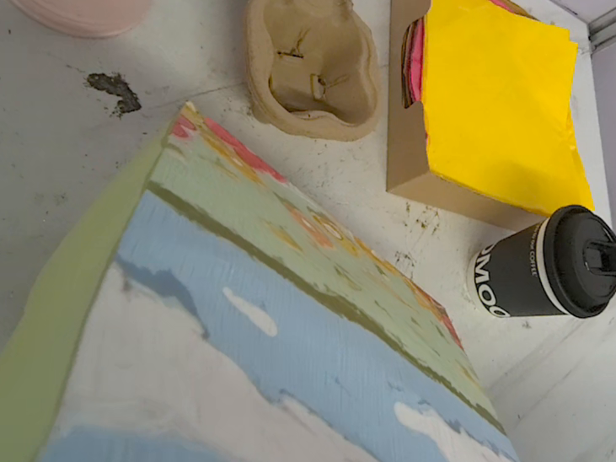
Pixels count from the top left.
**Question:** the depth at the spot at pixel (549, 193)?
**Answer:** about 53.3 centimeters

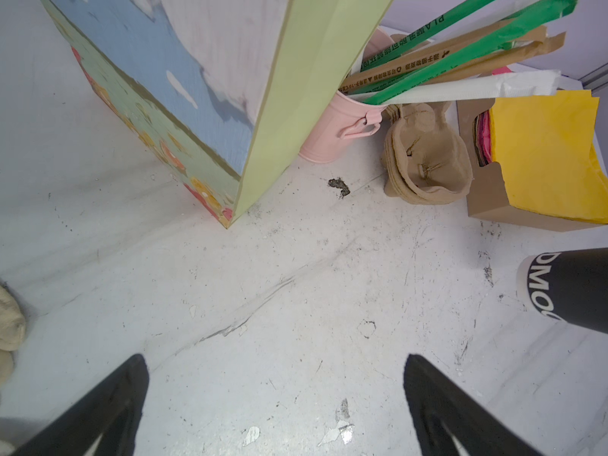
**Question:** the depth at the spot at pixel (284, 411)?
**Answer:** about 27.0 centimeters

